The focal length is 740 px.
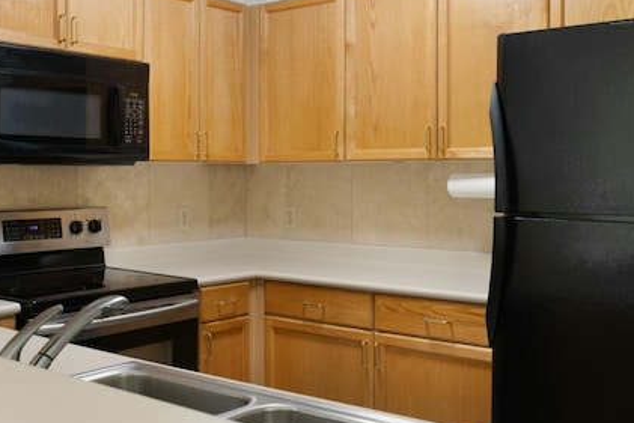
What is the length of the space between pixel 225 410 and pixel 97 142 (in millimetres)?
1845

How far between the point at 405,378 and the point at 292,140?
3.93 feet

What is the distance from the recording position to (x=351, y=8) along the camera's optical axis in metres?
3.20

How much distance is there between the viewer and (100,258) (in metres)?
3.19

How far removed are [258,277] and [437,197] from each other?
87cm

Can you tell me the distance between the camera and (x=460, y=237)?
3.27 metres

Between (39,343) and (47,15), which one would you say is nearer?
(39,343)

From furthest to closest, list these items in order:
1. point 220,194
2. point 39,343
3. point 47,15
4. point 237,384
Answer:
point 220,194 → point 47,15 → point 39,343 → point 237,384

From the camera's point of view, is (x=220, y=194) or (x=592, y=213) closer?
(x=592, y=213)

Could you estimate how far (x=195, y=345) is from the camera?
286 cm

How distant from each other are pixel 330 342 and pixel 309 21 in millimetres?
1426

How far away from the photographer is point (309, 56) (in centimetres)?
335

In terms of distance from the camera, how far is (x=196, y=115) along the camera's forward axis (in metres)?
3.32

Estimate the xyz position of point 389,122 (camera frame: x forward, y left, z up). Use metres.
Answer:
(3.10, -0.30, 0.37)

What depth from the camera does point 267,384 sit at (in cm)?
323

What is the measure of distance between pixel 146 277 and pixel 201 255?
2.66 feet

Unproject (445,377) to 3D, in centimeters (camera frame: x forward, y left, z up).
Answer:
(274, -46, -60)

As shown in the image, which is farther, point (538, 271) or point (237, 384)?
point (538, 271)

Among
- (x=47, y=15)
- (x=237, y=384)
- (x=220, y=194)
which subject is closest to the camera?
(x=237, y=384)

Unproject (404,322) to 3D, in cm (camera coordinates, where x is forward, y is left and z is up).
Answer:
(281, -32, -42)

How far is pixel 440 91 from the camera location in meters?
2.95

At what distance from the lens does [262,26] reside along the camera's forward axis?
11.5ft

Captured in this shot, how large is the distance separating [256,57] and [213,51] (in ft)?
0.77
